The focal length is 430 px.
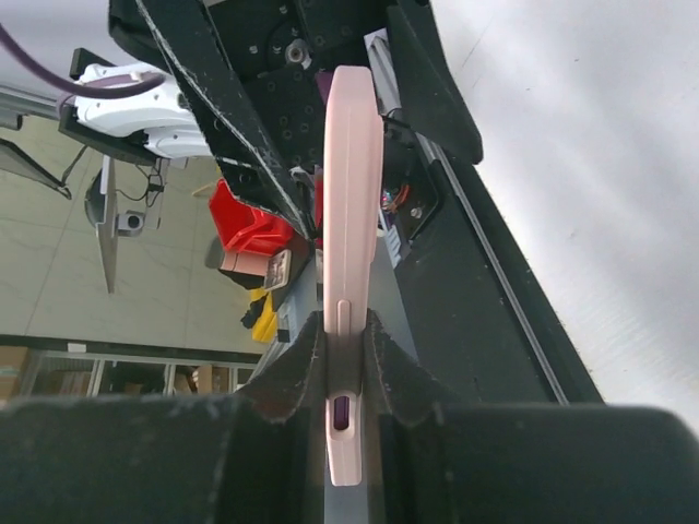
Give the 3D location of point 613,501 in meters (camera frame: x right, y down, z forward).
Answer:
(0.018, 0.016, 0.029)

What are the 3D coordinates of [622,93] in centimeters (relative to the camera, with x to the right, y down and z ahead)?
(19.1, -12.3, 29.7)

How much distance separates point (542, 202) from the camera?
0.346 metres

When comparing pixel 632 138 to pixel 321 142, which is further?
pixel 632 138

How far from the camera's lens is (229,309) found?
2.881m

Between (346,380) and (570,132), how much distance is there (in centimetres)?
30.5

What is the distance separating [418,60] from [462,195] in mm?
265

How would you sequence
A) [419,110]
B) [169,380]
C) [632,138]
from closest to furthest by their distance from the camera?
[419,110], [632,138], [169,380]

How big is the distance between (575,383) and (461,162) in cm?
25.5

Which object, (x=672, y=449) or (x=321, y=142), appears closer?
(x=672, y=449)

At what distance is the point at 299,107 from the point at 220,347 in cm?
268.3

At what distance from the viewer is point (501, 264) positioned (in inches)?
14.90

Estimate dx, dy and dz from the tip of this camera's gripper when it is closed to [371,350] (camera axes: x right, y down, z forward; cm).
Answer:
(0.7, 0.3, -4.6)

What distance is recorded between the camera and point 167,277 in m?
2.826

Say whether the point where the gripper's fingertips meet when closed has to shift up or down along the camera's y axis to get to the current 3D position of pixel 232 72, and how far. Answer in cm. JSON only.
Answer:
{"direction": "up", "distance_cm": 10.0}

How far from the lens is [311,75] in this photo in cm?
22.0

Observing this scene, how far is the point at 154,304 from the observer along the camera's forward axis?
2.695m

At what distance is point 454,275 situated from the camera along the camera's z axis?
426 mm

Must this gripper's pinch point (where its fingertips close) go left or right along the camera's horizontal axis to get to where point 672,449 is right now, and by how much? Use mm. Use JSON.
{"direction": "right", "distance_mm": 25}

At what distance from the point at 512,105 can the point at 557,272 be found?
0.171m

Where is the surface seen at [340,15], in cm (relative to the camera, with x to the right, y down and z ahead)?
(-0.5, -12.5, 21.0)

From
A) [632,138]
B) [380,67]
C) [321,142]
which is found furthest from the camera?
[380,67]

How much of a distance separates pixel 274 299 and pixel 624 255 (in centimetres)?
73.5

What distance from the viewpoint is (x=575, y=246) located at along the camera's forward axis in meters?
0.313

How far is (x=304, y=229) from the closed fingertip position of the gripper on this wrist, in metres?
0.046

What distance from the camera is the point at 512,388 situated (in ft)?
1.112

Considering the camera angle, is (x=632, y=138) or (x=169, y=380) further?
(x=169, y=380)
